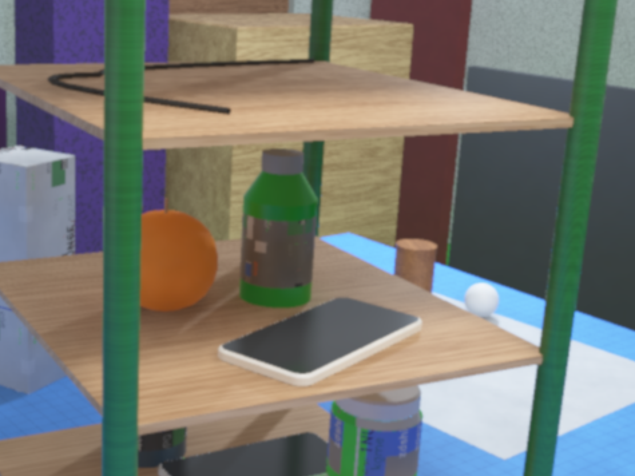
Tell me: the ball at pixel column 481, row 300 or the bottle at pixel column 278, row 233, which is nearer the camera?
The bottle.

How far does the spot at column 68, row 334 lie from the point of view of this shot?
~26.8 inches.

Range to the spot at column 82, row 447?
~34.0 inches.

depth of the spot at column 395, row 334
~27.7 inches.

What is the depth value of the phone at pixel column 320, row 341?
~26.7 inches.

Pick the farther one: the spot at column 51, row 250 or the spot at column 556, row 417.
The spot at column 51, row 250.

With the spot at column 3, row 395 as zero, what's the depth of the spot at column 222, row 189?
~54.5 inches.

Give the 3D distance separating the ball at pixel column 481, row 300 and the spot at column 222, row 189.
~46.6 inches.

